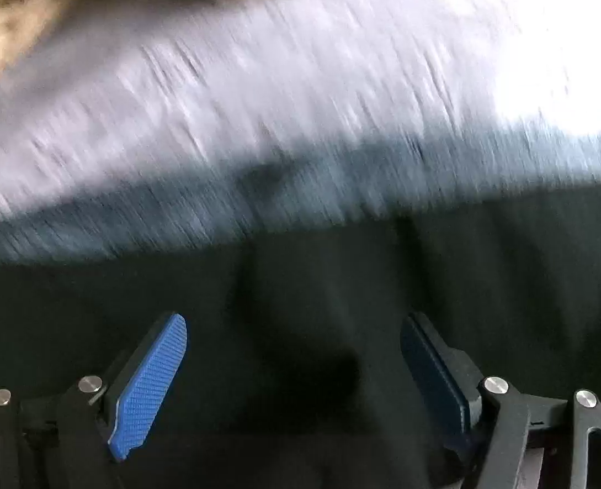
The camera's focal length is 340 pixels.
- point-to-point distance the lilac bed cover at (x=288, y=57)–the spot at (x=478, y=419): 0.190m
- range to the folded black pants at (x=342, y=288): 0.146m
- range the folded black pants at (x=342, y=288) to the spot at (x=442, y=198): 0.065m
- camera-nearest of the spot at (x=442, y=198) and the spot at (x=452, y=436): The spot at (x=452, y=436)
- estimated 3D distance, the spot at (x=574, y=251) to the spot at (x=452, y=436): 0.143m
